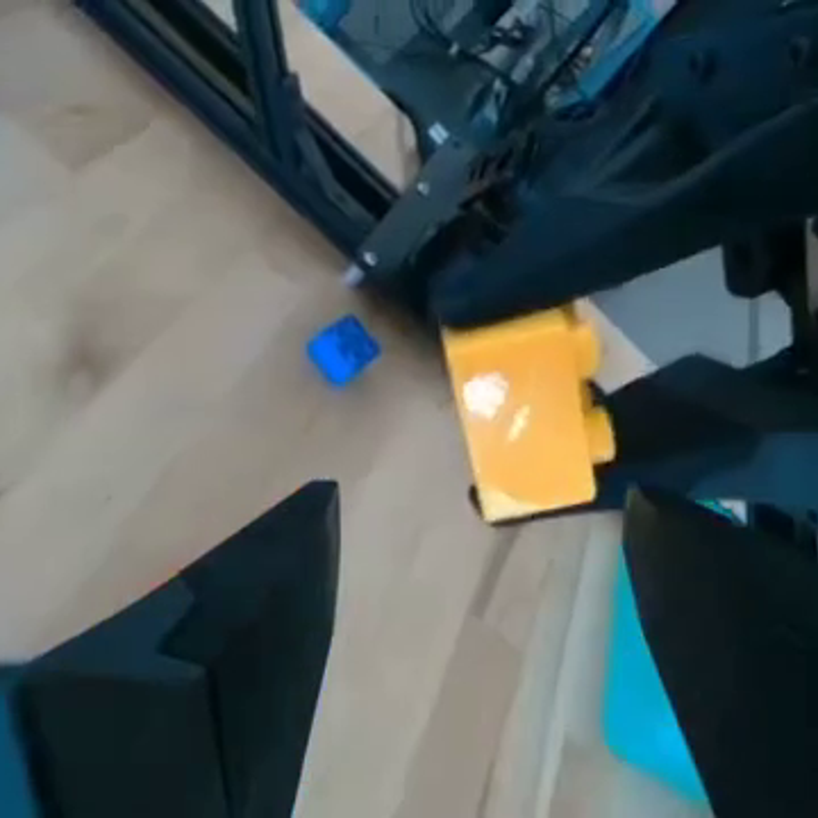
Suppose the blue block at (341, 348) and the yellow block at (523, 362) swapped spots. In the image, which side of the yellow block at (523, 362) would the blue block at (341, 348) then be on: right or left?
Right
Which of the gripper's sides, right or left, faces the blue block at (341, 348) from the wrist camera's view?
Left
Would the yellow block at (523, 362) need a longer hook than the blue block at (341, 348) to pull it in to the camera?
No
